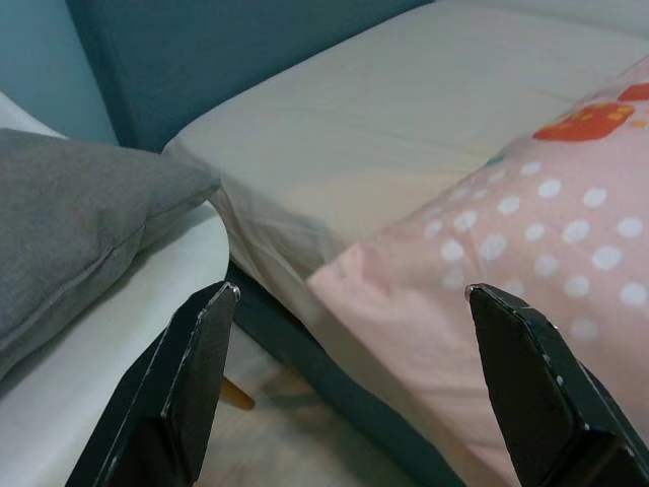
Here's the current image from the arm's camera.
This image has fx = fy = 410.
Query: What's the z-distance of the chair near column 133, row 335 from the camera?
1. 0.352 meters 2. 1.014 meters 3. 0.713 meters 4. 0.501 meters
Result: 1
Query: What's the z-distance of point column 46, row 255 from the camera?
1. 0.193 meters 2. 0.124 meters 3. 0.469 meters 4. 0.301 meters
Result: 4
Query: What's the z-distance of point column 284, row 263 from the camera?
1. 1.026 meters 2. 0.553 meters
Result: 2
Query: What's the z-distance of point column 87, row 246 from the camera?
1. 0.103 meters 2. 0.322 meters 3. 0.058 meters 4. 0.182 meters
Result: 2
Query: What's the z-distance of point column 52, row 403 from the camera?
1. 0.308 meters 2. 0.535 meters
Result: 1
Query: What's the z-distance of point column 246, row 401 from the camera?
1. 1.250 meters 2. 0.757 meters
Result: 2
